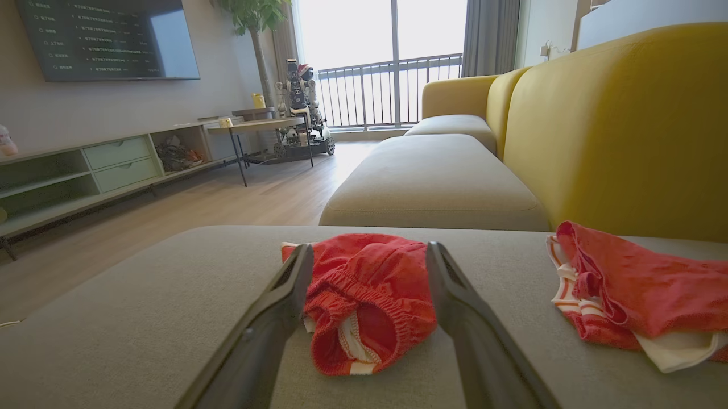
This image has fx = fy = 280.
At what distance from the camera does the garment @ 370,301 appear in feet? Just the number. -> 0.8
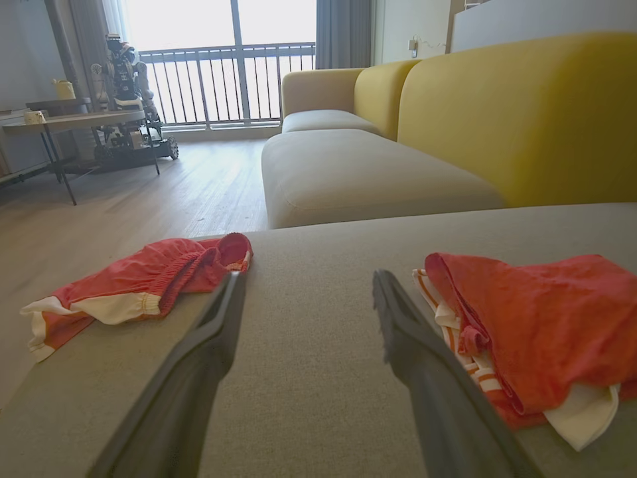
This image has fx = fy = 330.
At what distance from the camera does the crumpled garment @ 148,282 appear in feet? Just the number. -> 1.2
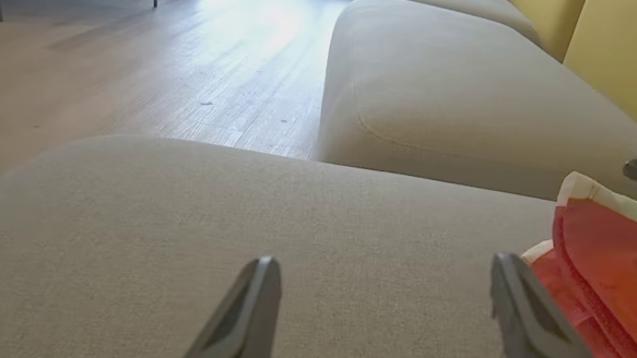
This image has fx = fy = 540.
At what distance from the camera does point 200,257 appear in feet? Just the number. -> 1.2
